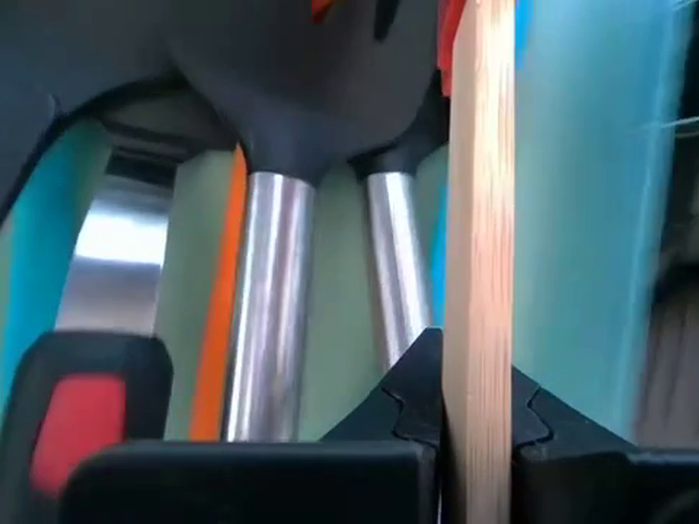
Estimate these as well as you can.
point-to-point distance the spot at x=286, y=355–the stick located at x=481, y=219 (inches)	3
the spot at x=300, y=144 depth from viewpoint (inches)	5
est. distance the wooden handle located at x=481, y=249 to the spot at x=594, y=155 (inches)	5
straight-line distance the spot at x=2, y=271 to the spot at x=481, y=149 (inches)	5
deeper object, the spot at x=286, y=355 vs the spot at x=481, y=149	spot at x=286, y=355
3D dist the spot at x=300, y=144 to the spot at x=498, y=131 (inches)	3
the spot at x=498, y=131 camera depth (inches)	3
